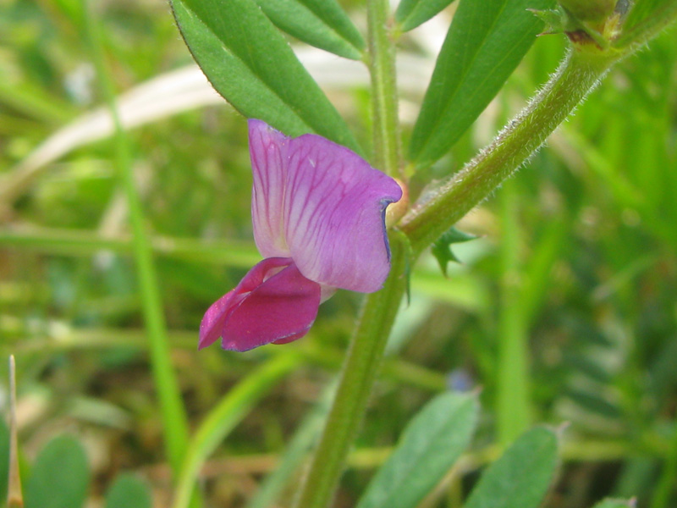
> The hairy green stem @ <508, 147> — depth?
3.7 inches or so.
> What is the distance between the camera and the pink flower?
The pink flower sits about 3.6 inches away.
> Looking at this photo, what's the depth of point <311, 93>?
Close to 4.1 inches.
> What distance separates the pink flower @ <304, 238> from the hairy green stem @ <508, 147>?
Looks like 0.8 inches.
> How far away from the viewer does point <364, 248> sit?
About 3.5 inches.
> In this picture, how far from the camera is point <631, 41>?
Depth: 3.4 inches.
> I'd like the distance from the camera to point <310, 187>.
Estimated at 3.5 inches.
